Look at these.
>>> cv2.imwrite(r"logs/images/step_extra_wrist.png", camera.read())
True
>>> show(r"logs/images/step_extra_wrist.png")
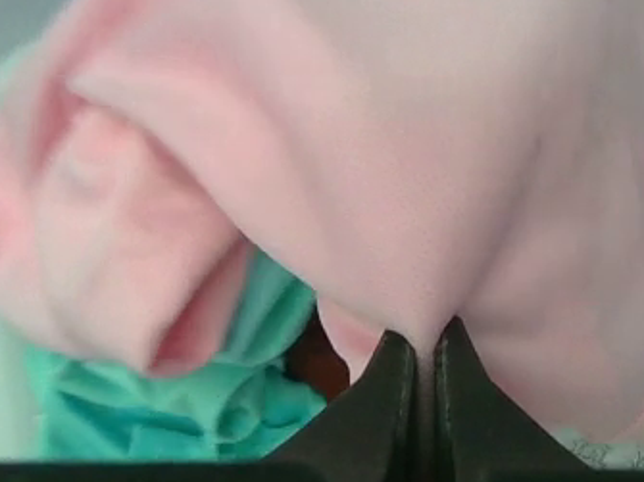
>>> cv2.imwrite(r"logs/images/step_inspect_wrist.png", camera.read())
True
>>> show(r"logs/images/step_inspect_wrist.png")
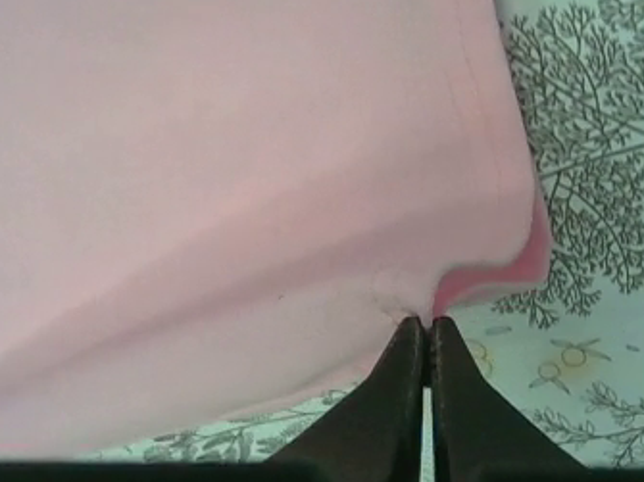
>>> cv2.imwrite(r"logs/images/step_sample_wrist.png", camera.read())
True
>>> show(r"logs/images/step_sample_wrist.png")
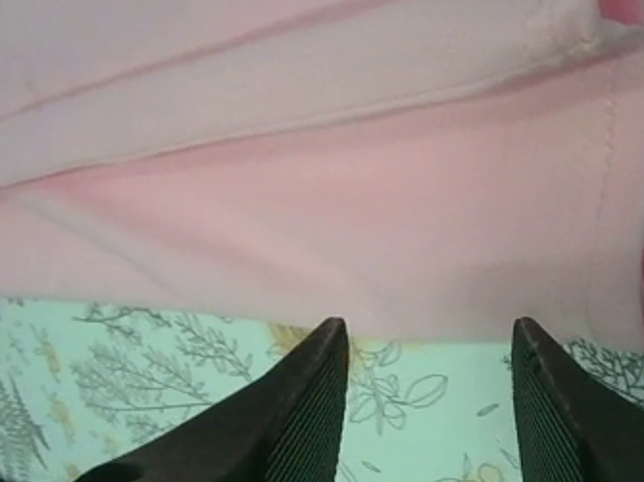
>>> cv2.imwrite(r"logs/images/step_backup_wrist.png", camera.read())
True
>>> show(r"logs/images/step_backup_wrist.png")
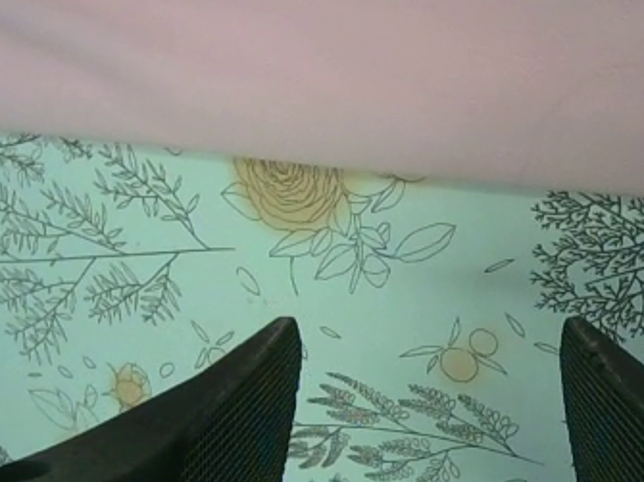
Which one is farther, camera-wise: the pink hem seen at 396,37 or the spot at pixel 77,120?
The spot at pixel 77,120.
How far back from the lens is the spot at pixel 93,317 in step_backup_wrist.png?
29.3 cm.
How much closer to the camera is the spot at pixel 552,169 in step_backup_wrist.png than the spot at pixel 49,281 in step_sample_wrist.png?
18.1 cm.
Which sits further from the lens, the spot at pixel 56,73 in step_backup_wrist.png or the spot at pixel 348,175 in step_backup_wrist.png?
The spot at pixel 56,73 in step_backup_wrist.png.
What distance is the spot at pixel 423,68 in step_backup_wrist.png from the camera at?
19.6 cm.
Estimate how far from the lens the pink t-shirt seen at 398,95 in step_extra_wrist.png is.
15.3 cm.
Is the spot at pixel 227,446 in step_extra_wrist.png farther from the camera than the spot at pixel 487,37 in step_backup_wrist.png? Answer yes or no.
Yes.
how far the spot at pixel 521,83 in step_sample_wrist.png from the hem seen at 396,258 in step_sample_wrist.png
6.7 cm.
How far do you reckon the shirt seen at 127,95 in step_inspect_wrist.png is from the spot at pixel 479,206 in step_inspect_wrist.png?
10.4 cm.
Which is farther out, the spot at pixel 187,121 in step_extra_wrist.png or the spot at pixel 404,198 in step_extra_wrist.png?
The spot at pixel 187,121 in step_extra_wrist.png.
